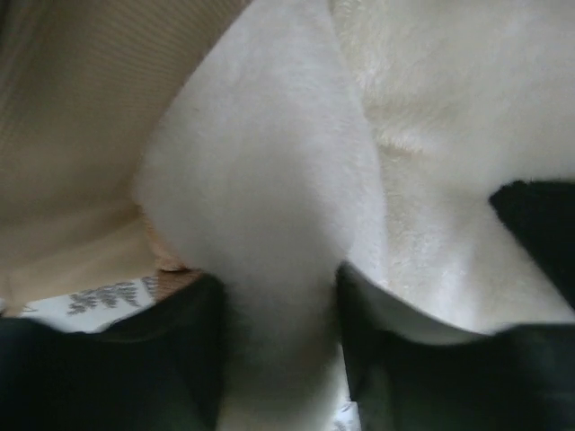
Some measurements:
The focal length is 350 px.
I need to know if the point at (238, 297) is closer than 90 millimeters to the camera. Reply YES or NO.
NO.
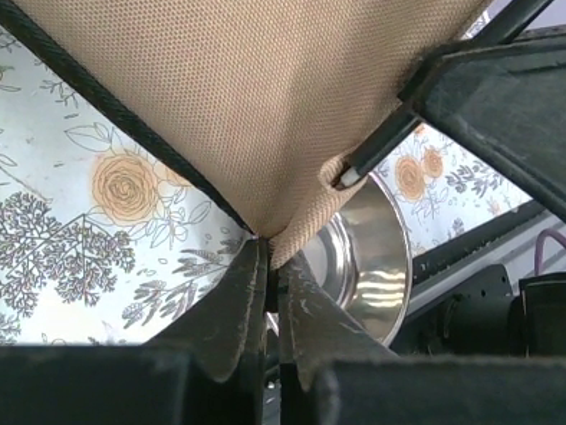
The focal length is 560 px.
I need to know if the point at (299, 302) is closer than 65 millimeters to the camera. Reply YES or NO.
NO.
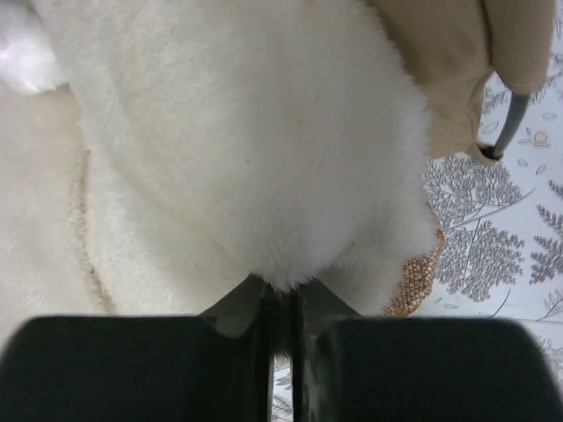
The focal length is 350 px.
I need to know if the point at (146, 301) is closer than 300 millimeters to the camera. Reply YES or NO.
YES.
